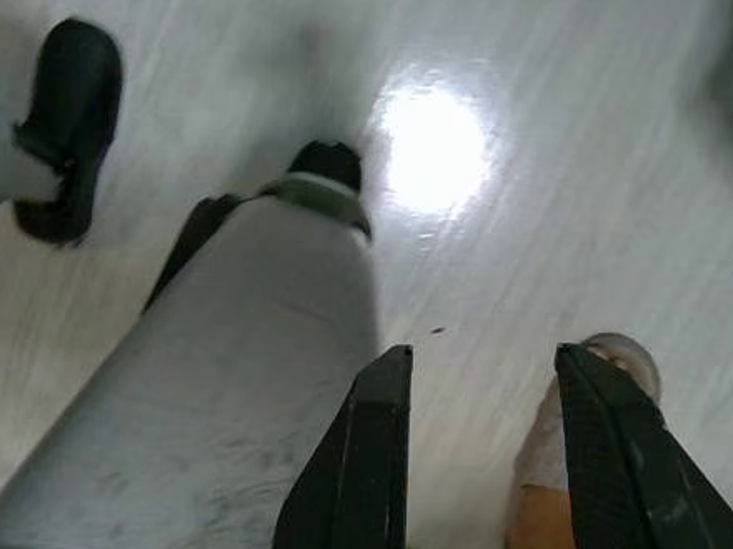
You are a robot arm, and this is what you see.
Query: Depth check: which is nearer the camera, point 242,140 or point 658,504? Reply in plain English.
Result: That would be point 658,504.
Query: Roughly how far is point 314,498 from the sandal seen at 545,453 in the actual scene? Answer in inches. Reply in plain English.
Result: Estimated: 20.0 inches.
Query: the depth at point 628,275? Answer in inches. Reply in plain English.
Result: Estimated at 22.5 inches.
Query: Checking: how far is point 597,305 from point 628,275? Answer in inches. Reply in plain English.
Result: Around 1.5 inches, point to point.
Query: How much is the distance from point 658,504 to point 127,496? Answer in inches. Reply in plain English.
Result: roughly 3.3 inches
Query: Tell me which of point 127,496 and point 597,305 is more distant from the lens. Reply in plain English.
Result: My answer is point 597,305.
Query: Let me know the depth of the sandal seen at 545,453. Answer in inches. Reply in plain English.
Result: Looks like 21.5 inches.
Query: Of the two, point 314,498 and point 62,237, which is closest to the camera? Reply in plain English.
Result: That's point 314,498.
